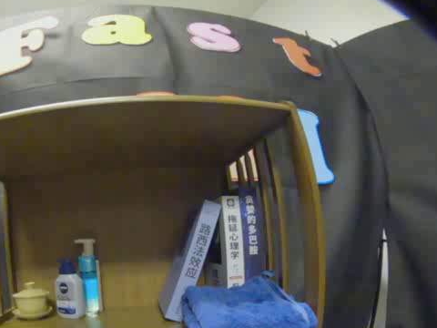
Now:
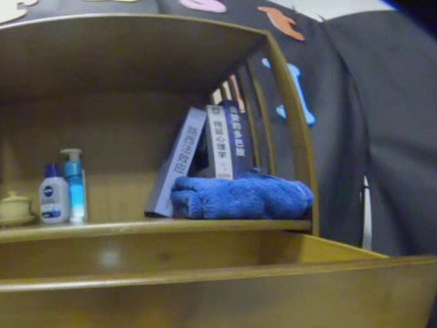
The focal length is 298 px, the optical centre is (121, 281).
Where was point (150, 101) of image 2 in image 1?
[165, 178]
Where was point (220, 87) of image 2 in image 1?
[237, 161]
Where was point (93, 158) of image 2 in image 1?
[107, 244]
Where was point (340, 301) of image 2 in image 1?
out of view
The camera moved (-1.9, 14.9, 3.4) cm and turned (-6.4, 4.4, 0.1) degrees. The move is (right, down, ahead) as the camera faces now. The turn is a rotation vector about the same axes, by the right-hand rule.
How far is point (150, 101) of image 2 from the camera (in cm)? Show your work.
Match in image 1: (165, 178)
Lens distortion: too large to triangulate
Depth ≈ 59.6 cm
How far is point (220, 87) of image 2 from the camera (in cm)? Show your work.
Match in image 1: (237, 161)
Lens distortion: too large to triangulate
Depth ≈ 51.1 cm
